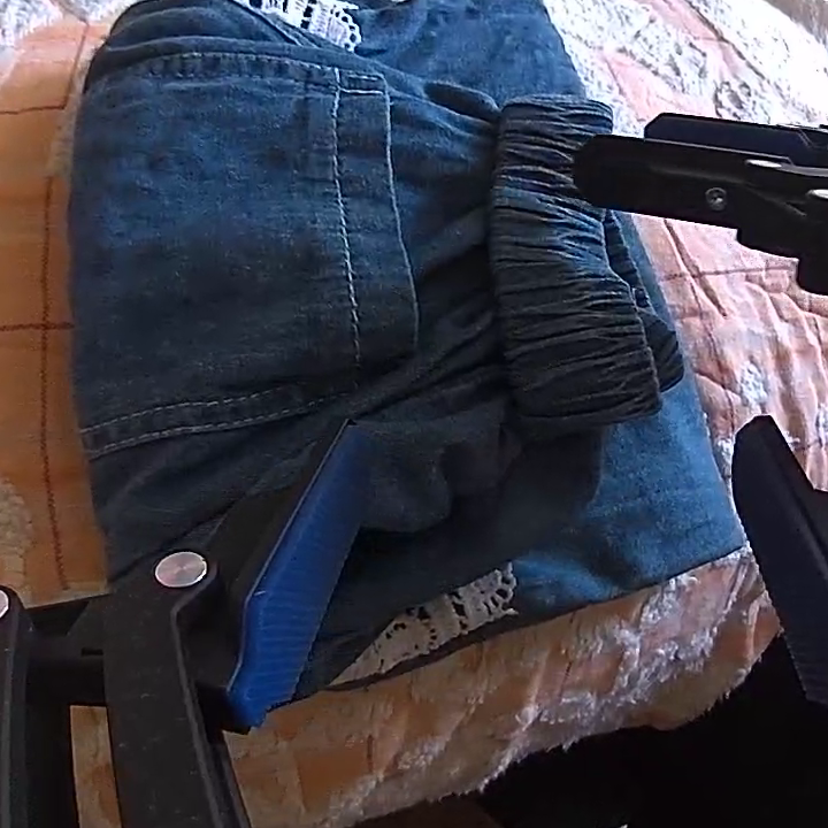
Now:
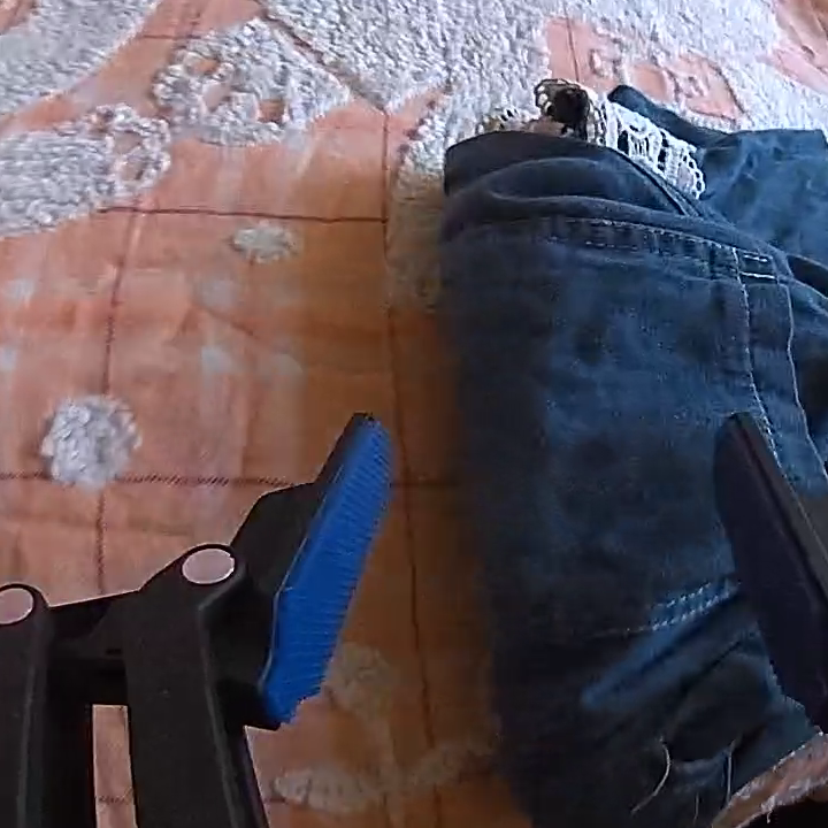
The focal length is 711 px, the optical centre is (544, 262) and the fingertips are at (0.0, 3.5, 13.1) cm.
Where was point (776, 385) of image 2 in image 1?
[367, 191]
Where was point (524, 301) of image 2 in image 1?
[110, 130]
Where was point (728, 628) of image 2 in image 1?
[294, 439]
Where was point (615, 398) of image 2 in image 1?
[180, 206]
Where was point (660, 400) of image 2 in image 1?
[224, 206]
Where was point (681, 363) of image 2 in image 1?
[257, 173]
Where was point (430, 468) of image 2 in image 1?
[65, 312]
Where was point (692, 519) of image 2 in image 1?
[243, 320]
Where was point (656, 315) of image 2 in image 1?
[231, 129]
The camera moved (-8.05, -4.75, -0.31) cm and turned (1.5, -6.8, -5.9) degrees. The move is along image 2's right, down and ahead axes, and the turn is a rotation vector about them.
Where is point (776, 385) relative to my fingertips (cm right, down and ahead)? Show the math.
In image 1: (367, 191)
Lens distortion: small
With the camera's turn undone = (367, 191) rotated by (-1.5, 6.8, 5.9) degrees = (462, 198)
Shift in x = 462 − 776 = -314 px
Pixels from centre = 462 − 544 = -82 px
Depth = (focal length × move right − pixels from centre × move ahead) ÷ shift = (711 × (-8.05) − (-82) × (-0.31)) ÷ (-314) = (-5723.55 − 25.42) ÷ (-314) = -5748.97 ÷ (-314) = 18.3 cm
Right of the camera ≈ 6.3 cm
Down from the camera ≈ 3.3 cm
Offset = (right, down, depth) − fingertips = (6.3, 3.3, 18.3) − (0.0, 3.5, 13.1) = (6.3, -0.2, 5.2) cm
Would the fingertips close on that exact spot? no
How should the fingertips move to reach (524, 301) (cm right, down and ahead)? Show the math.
In image 1: (110, 130)
Lens distortion: too large to triangulate
Estimated depth ≈ 16.5 cm
Right of the camera = (x − centre x) × depth ÷ focal length = (524 − 544) × 16.5 ÷ 711 = -0.5 cm
Down from the camera = (y − centre y) × depth ÷ focal length = (301 − 262) × 16.5 ÷ 711 = 0.9 cm
Offset = (right, down, depth) − fingertips = (-0.5, 0.9, 16.5) − (0.0, 3.5, 13.1) = (-0.5, -2.6, 3.4) cm
Would the fingertips close on that exact spot? no
